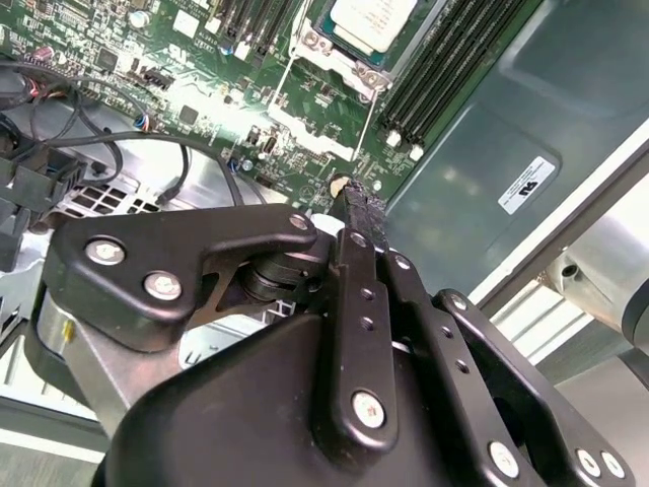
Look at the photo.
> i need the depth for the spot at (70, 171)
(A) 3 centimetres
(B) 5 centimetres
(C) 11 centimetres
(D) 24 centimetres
(D)
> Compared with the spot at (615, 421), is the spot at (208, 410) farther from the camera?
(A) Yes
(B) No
(B)
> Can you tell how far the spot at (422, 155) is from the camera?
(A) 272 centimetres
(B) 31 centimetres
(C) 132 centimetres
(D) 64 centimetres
(B)
